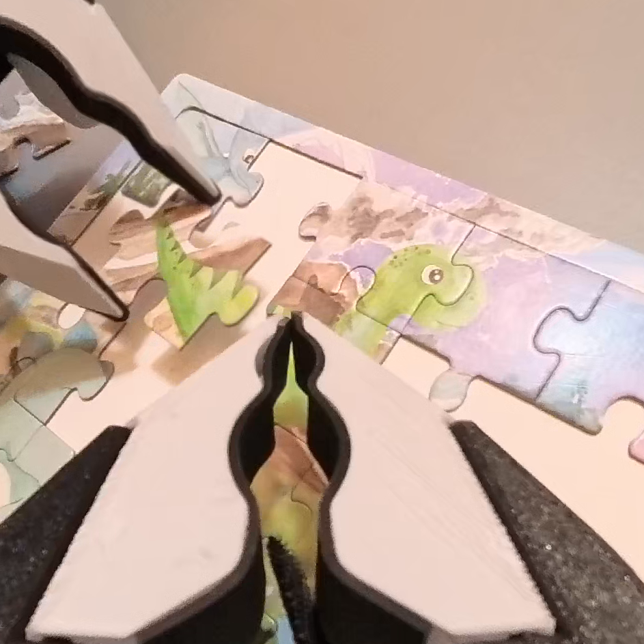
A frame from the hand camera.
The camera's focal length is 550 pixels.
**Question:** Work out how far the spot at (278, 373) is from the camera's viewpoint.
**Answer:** Maybe 124 mm.

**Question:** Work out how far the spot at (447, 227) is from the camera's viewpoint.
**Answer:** Maybe 196 mm.

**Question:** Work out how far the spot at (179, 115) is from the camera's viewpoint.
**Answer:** Maybe 243 mm.

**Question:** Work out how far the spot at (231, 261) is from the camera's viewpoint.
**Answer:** Maybe 207 mm.

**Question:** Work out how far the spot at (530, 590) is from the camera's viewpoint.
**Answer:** Maybe 66 mm.

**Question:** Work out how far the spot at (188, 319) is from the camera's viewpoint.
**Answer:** Maybe 199 mm.

